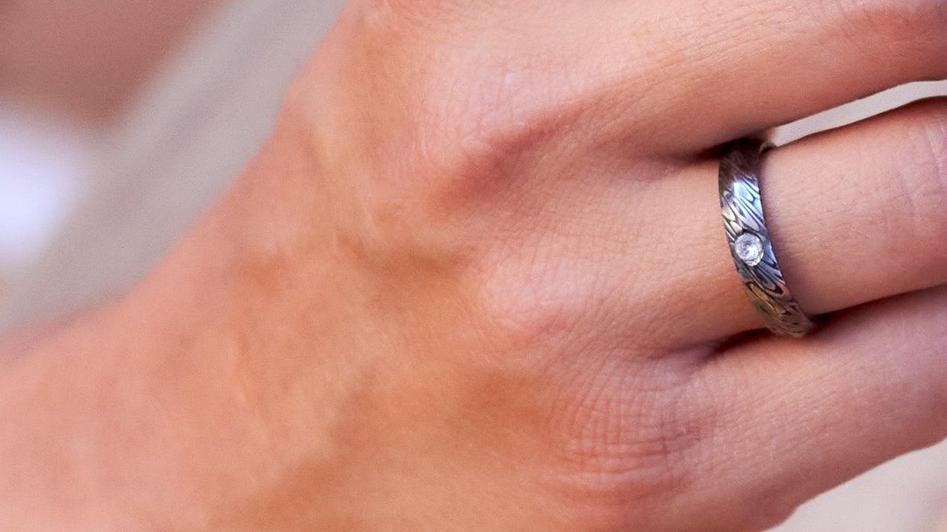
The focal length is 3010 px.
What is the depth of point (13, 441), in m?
0.363
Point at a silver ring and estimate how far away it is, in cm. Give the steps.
Position in the image: (756, 239)
Edges: (729, 145), (784, 335)
Span in pixels = √((784 − 729)² + (335 − 145)²) = 198 px
Actual span ≈ 1.9 cm
Distance from the camera = focal length × actual span / span in pixels = 3010 × 1.9 / 198 = 28.9 cm
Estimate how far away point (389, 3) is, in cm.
30.2
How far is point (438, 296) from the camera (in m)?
0.306
